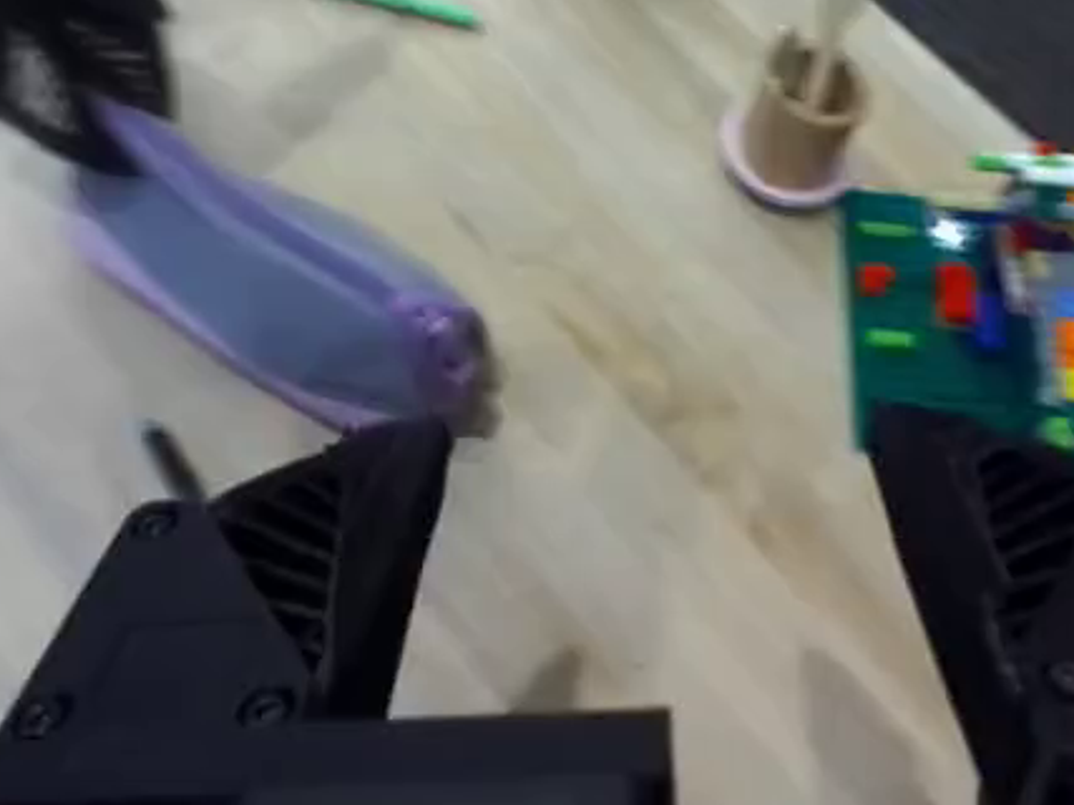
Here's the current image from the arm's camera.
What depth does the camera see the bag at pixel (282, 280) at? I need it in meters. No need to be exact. 0.38 meters.
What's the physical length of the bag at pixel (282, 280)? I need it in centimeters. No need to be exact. around 22 centimeters
